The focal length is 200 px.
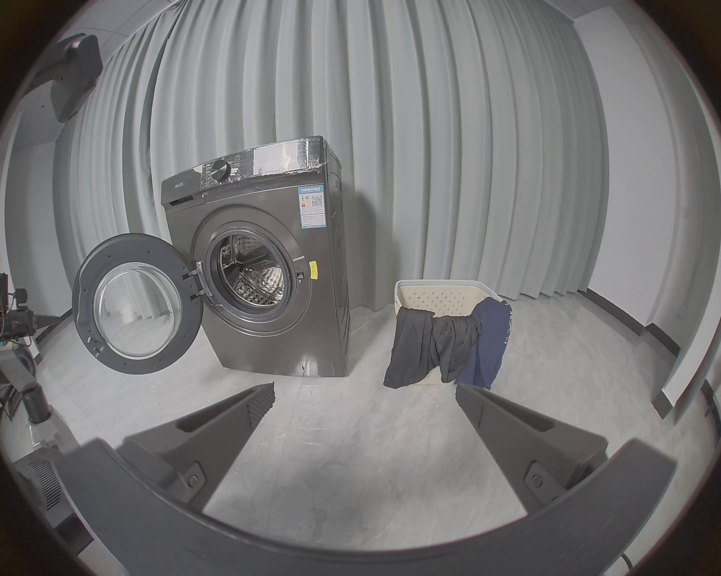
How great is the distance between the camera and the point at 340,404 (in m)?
0.649

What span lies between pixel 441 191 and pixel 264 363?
46.72 inches

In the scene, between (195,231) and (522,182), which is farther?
(522,182)

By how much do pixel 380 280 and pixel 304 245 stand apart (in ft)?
2.140

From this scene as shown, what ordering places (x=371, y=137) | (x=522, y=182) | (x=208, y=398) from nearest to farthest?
(x=208, y=398) < (x=371, y=137) < (x=522, y=182)

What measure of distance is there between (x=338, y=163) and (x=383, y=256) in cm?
54.3

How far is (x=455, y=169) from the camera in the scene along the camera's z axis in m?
0.867

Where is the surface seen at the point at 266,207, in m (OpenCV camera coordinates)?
(-0.255, -0.216, 0.472)

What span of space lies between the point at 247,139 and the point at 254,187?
71.2 cm

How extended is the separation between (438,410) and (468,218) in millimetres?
995

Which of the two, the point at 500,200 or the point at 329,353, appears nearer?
the point at 329,353

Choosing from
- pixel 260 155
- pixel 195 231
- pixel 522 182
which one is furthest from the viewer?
pixel 522 182

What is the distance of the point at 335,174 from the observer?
60.5cm

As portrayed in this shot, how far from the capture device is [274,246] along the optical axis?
0.528m

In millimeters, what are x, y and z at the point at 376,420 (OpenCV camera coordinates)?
(52, 452, 584)

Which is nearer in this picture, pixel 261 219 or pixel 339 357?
pixel 261 219

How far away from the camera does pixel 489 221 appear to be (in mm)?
1032

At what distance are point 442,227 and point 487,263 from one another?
1.383 ft

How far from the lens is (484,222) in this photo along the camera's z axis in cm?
100.1

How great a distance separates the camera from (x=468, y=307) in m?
0.793

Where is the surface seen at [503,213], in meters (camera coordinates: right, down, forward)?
(0.852, -0.445, 0.968)

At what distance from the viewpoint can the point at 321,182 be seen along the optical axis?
0.450 m

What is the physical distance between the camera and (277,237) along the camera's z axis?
51.6cm
